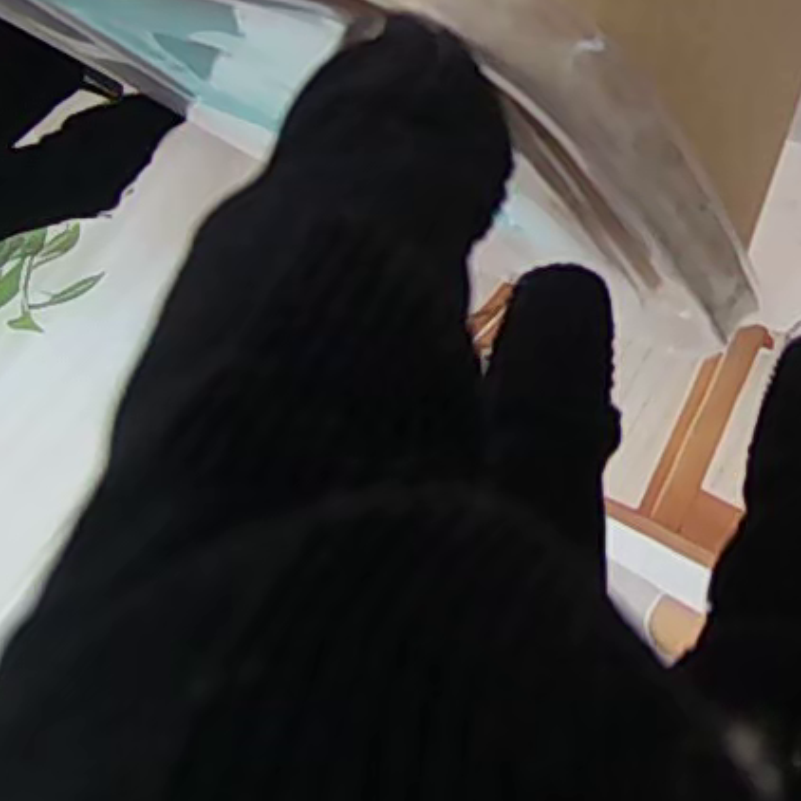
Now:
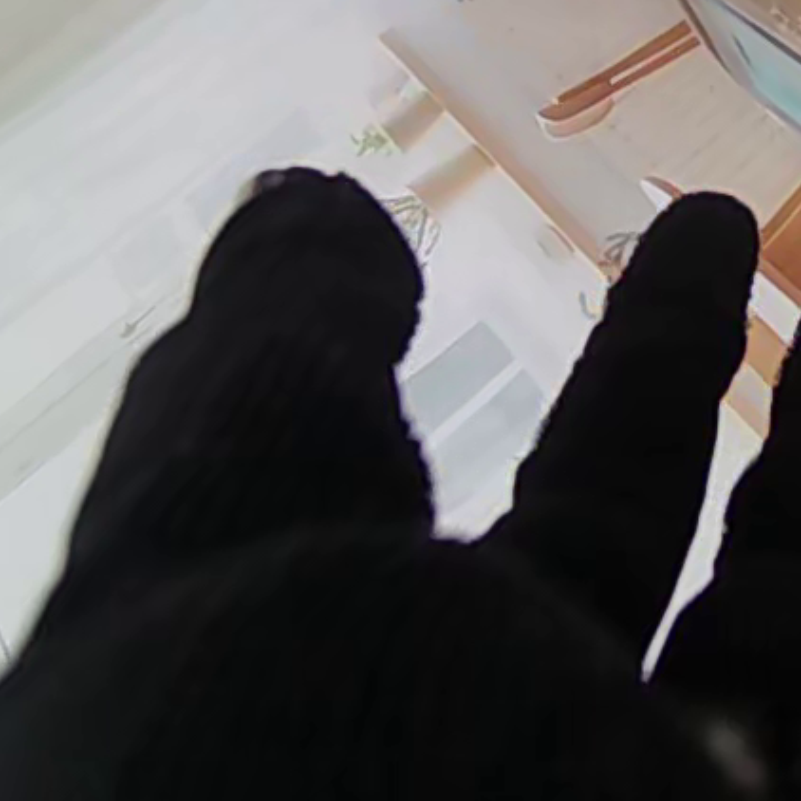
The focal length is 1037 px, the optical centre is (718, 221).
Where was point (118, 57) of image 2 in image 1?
out of view
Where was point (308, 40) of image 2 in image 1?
[94, 422]
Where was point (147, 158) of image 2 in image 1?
out of view
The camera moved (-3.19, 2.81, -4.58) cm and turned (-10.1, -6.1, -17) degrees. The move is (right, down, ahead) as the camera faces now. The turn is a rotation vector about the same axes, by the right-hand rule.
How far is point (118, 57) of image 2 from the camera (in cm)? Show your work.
Same point in image 1: out of view, so can't triangulate
Depth by eye ≈ 75.2 cm
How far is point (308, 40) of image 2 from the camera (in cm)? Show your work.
Same point in image 1: (94, 422)
Lens distortion: small
Corrected for the turn = (94, 422) rotated by (10.1, 6.1, 17) degrees = (233, 70)
Shift in x = 233 - 308 = -75 px
Pixels from centre = 233 - 718 = -485 px
Depth = (focal length * move right - pixels from centre * move ahead) / shift = (1037 * (-3.19) - (-485) * (-4.58)) / (-75) = (-3308.03 - 2221.3) / (-75) = -5529.33 / (-75) = 73.7 cm
